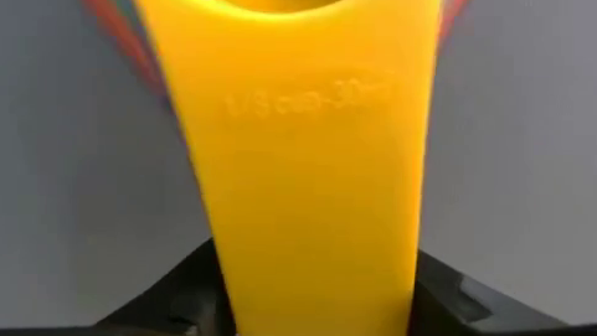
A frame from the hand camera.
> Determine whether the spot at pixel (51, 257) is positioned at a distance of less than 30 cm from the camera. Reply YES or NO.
YES
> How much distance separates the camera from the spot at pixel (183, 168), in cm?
13.3 cm
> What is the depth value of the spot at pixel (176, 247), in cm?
13.5 cm
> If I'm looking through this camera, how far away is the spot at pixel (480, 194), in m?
0.143 m
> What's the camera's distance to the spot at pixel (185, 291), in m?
0.068 m
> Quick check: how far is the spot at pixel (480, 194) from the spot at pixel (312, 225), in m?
0.096 m
